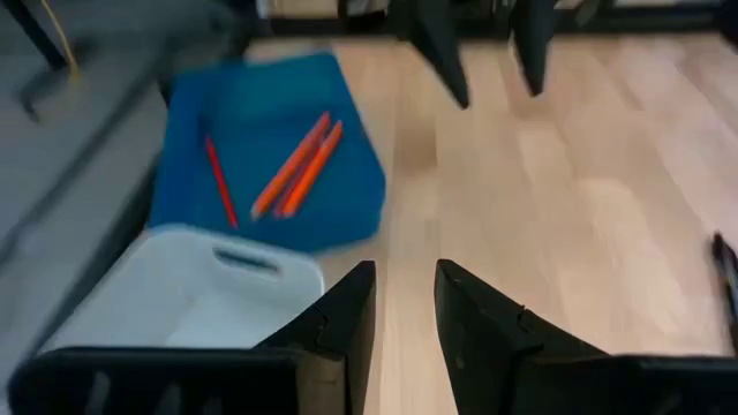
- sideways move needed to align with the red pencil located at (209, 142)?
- The arm's lateral step to align the jaws with the red pencil located at (209, 142) is 20 centimeters left.
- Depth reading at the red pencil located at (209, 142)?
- The distance between the lens and the red pencil located at (209, 142) is 44 centimeters.
